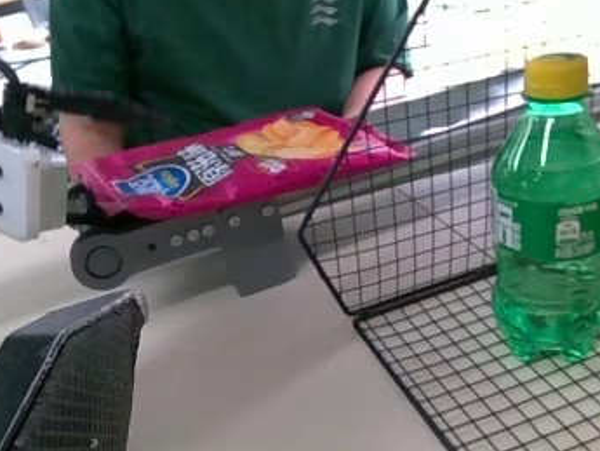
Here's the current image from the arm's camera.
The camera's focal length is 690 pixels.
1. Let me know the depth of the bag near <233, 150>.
0.514 meters.
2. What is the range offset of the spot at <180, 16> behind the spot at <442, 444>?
0.518 meters.
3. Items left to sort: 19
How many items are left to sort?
19 items
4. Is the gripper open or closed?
I can't tell for sure, because only part of the gripper is visible at the edge.
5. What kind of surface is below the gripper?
It is a plain, light-coloured tabletop.
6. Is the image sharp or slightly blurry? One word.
Blurry
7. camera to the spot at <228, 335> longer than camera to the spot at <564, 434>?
Yes.
